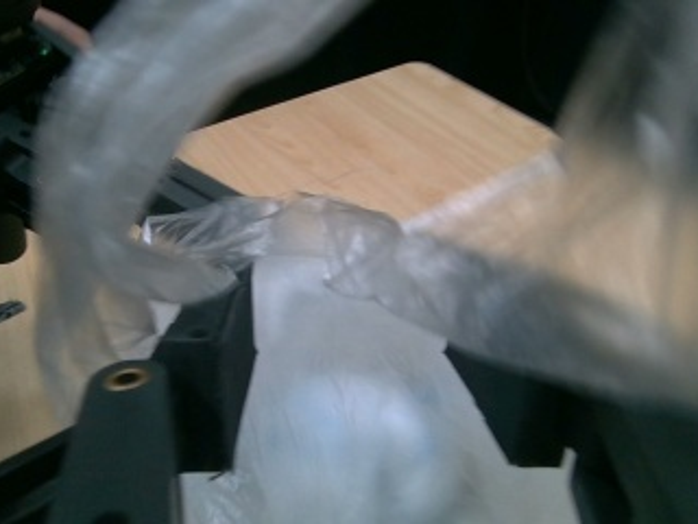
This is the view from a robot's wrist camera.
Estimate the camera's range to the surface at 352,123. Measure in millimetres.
519 millimetres
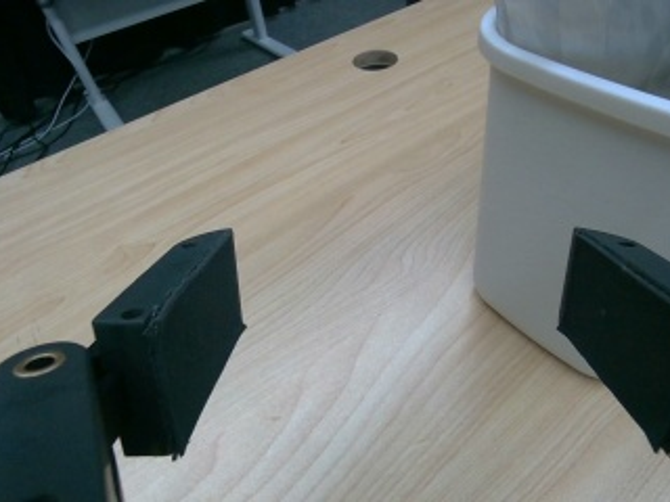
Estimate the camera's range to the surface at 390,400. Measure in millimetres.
233 millimetres
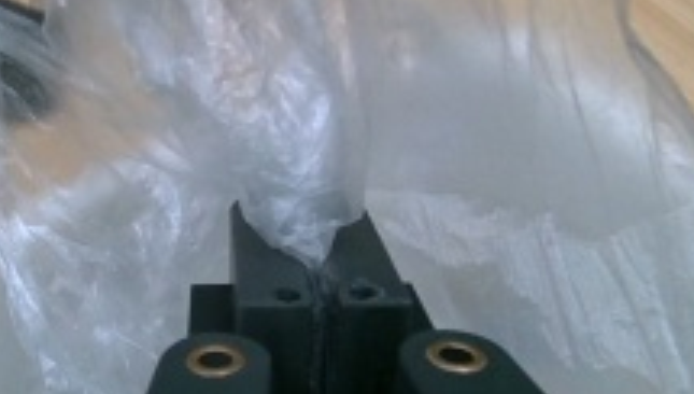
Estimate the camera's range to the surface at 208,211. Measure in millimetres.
117 millimetres
